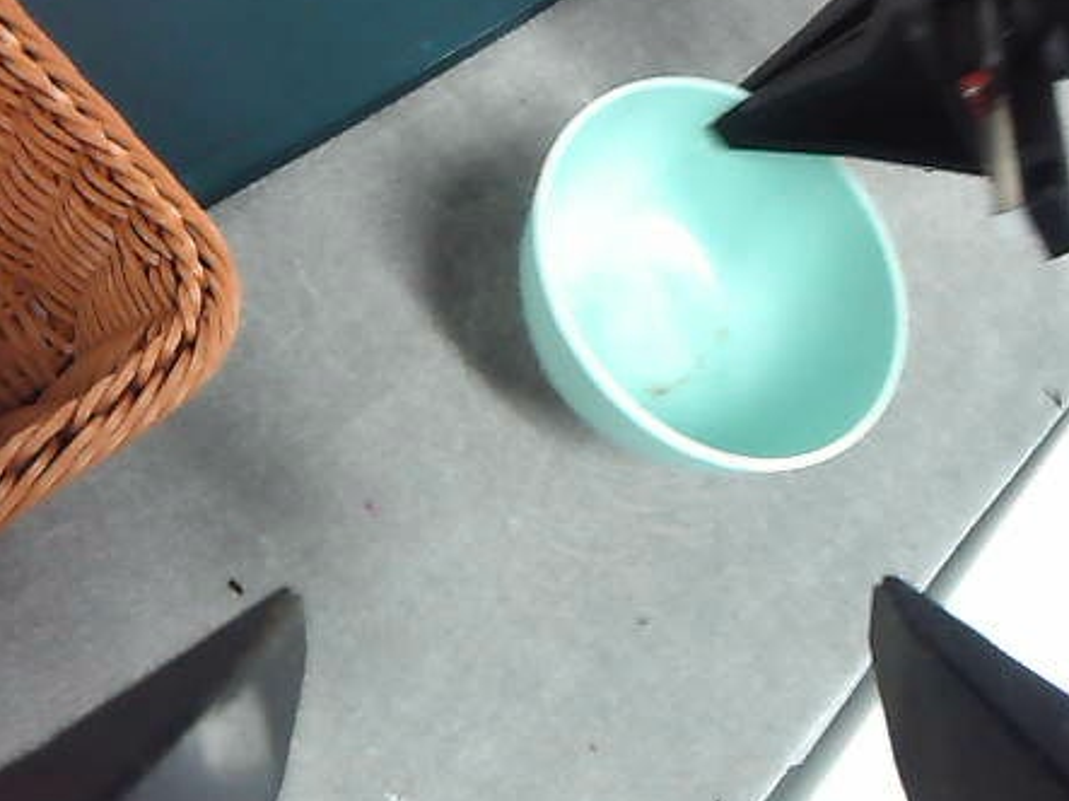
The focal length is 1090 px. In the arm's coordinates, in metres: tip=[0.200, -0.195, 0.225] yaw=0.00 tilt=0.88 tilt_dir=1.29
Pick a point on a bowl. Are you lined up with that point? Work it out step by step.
Bowl: at (715, 276)
Spot straight below the gripper: (362, 794)
Offset right in the image ≈ 0.103 m
Offset up in the image ≈ 0.167 m
Image right, in the arm's axes = (cos(yaw), sin(yaw)) = (cos(0.00), sin(0.00)) = (1.000, 0.000)
Image up, in the arm's axes = (-sin(yaw), cos(yaw)) = (0.000, 1.000)
Move = offset right × image right + offset up × image up = 0.103 × (1.000, 0.000) + 0.167 × (0.000, 1.000) = (0.103, 0.167) m
Target = tip + move = (0.200, -0.195) + (0.103, 0.167) = (0.303, -0.028) m
Length of the move = √(0.103² + 0.167²) = 0.196 m
Lined up (within 0.02 m)? 0.196 ≥ 0.02, so no
